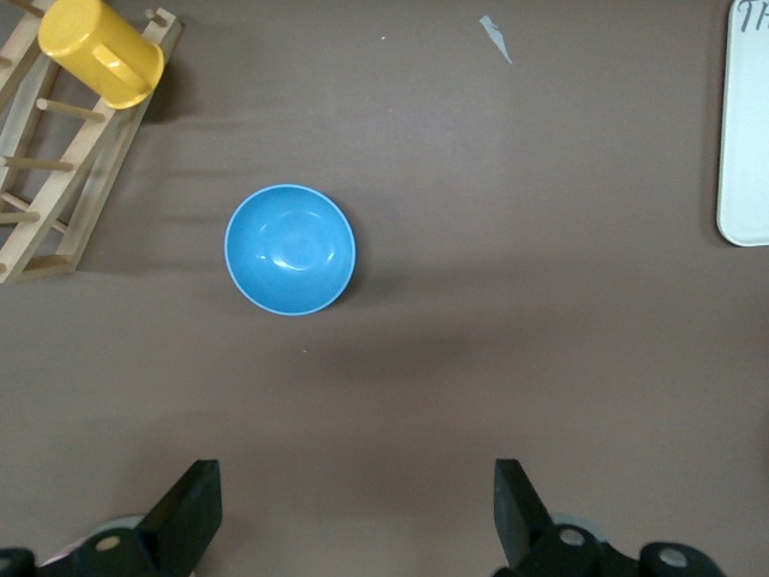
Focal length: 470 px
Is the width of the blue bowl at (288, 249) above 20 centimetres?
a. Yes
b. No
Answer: b
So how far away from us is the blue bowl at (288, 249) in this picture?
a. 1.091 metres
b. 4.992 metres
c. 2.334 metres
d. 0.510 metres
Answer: d
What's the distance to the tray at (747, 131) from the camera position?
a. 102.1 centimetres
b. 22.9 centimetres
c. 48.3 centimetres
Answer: c
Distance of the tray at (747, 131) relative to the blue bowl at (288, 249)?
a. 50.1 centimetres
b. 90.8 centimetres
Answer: a
